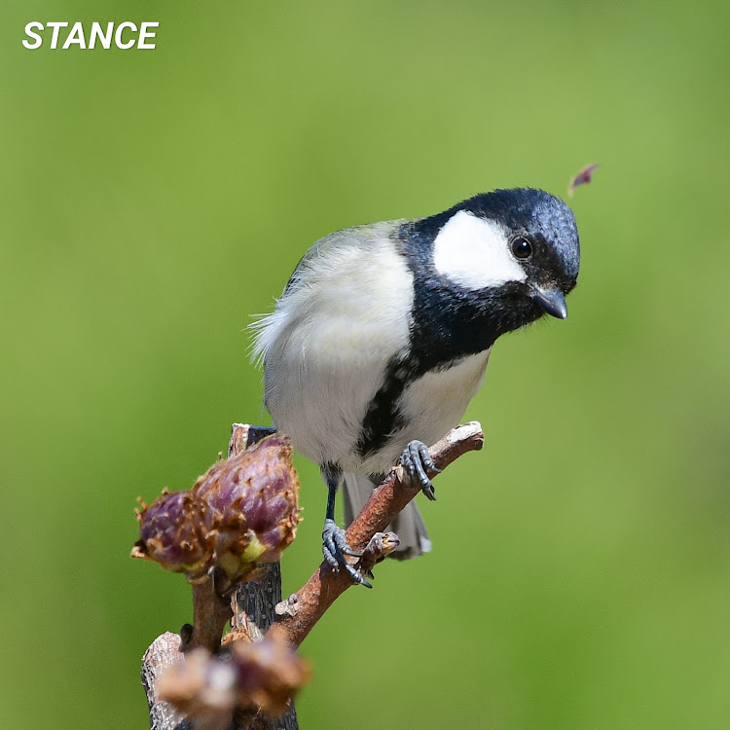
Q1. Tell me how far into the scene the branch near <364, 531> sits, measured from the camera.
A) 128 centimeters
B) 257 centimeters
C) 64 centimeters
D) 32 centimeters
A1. D

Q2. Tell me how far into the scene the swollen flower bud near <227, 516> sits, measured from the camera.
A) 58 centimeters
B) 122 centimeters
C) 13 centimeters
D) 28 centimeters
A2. D

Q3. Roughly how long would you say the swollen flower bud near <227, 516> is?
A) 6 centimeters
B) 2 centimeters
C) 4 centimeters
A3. C

